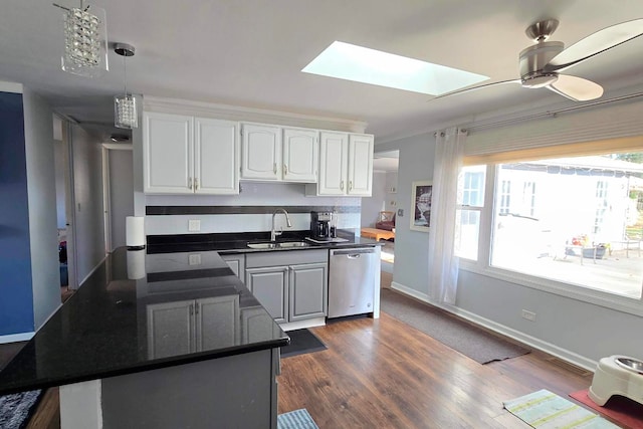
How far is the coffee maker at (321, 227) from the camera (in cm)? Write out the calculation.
Opposite edges: (320, 212), (320, 239)
Real size ≈ 32.3 cm
Size in the image = 239 - 212 = 27 px
Focal length ≈ 330 px
Depth = focal length × real size / size in the image = 330 × 32.3 / 27 = 394.8 cm
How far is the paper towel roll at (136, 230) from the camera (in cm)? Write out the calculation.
Opposite edges: (134, 216), (135, 249)
Real size ≈ 28.9 cm
Size in the image = √((135 - 134)² + (249 - 216)²) = 33 px
Depth = focal length × real size / size in the image = 330 × 28.9 / 33 = 289.0 cm
